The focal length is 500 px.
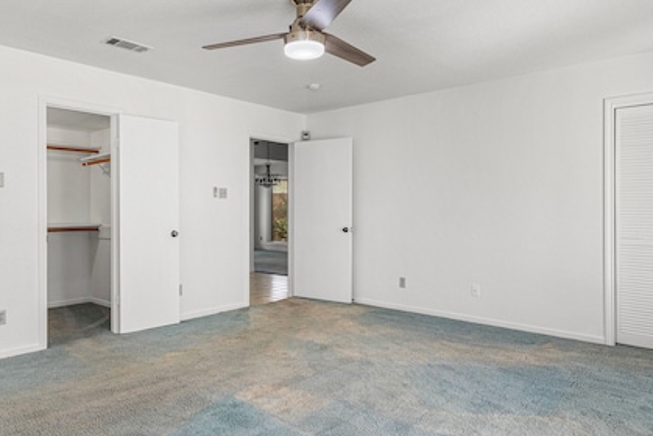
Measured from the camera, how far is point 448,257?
215 inches

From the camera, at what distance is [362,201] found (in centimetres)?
613

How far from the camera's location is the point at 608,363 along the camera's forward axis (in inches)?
157

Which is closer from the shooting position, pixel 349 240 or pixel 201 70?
pixel 201 70

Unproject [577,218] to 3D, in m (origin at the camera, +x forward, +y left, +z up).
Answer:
(4.69, -2.24, 0.00)

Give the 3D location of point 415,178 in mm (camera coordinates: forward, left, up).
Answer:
(5704, -985, 449)

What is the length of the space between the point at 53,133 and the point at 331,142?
11.2 feet

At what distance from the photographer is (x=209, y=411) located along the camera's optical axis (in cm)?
286

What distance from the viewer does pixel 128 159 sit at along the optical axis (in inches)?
181

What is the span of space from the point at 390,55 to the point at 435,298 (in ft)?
8.89

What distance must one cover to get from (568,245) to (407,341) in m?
1.73

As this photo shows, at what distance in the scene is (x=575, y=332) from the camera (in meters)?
4.71

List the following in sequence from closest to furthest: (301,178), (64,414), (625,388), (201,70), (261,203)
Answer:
(64,414)
(625,388)
(201,70)
(301,178)
(261,203)

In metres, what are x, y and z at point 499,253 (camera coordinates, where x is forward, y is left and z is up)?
(5.14, -1.71, -0.35)

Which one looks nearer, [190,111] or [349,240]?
[190,111]

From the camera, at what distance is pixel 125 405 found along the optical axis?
2918mm

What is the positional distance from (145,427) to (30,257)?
2.08 m

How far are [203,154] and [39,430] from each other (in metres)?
3.35

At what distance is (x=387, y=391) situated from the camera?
328 centimetres

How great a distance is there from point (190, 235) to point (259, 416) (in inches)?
111

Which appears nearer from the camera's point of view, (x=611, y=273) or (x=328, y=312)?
(x=611, y=273)

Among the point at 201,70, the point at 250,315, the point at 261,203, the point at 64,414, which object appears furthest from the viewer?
the point at 261,203

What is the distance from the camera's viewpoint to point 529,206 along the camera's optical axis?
195 inches
